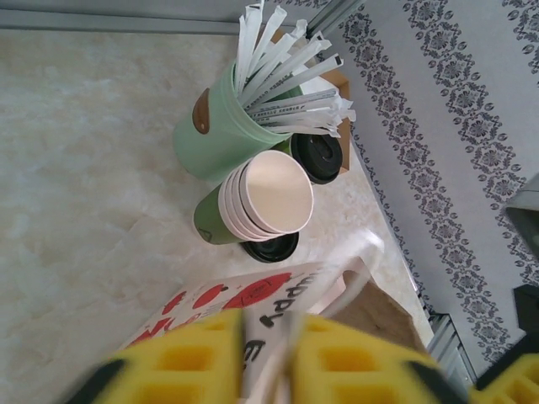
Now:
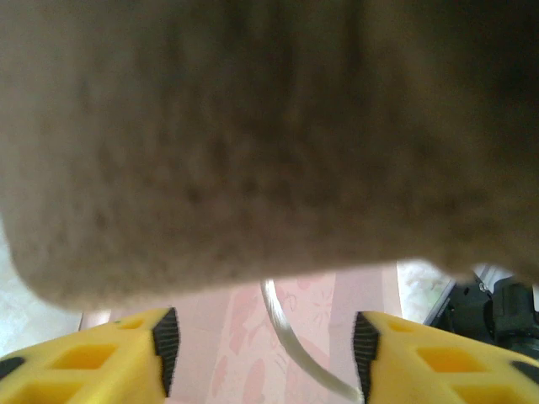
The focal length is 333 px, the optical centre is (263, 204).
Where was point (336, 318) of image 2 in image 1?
out of view
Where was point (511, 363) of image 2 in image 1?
on the gripper
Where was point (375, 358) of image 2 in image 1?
on the gripper
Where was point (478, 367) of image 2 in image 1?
on the gripper
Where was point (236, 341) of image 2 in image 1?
out of view
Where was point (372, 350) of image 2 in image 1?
on the gripper
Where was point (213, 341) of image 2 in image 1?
out of view
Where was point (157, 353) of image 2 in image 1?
on the gripper
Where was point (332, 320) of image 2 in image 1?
out of view
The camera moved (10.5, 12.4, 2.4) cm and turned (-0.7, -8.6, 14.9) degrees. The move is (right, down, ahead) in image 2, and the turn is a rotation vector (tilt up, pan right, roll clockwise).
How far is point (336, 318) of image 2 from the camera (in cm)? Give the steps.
Same point in image 1: out of view, so can't triangulate
Depth ≈ 42.0 cm
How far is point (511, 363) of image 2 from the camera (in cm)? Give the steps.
Same point in image 1: it moves with the camera, so can't triangulate
Depth ≈ 6.4 cm
